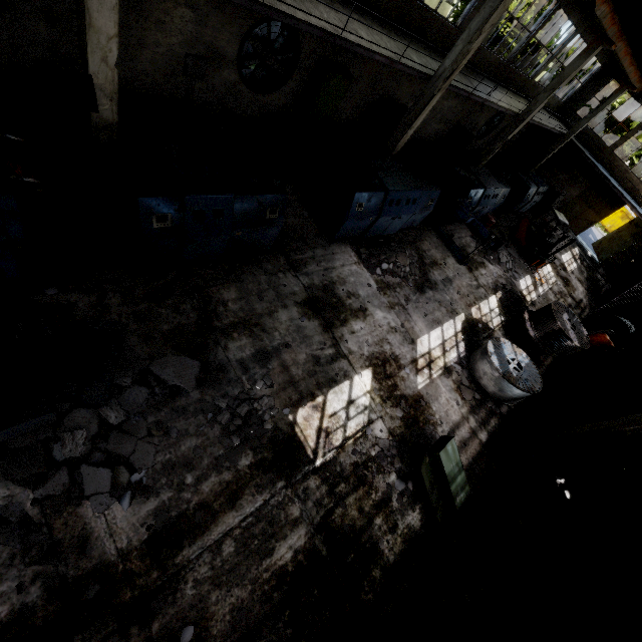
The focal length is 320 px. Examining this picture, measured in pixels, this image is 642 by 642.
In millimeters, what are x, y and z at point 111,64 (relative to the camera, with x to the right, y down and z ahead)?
(-3690, -4522, 5664)

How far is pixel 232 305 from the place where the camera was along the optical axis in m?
7.50

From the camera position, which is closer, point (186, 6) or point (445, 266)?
point (186, 6)

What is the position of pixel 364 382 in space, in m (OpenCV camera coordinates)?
(1.13, 1.60, 8.31)

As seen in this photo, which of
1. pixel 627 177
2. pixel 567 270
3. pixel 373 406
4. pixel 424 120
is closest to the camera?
pixel 373 406

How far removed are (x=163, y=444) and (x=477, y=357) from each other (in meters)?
9.40

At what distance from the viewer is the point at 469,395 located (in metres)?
10.1

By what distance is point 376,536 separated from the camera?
6.54 meters

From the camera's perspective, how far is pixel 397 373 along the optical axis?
9055 mm

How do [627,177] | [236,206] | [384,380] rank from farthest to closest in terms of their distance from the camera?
[627,177], [384,380], [236,206]

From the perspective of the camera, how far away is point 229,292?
7633mm

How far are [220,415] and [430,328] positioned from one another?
7502 millimetres

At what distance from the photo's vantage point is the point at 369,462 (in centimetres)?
727

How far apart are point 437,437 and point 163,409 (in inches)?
267

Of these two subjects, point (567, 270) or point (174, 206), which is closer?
point (174, 206)

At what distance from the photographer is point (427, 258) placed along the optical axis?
1298cm

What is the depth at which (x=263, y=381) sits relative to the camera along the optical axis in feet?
22.7

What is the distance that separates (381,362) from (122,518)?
21.3 feet

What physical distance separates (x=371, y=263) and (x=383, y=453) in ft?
20.2

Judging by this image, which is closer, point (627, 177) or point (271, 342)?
point (271, 342)

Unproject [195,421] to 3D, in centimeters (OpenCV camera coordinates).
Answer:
(-232, 186, 592)

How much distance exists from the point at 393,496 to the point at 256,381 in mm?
3989

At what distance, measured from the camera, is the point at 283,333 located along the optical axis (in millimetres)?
7820
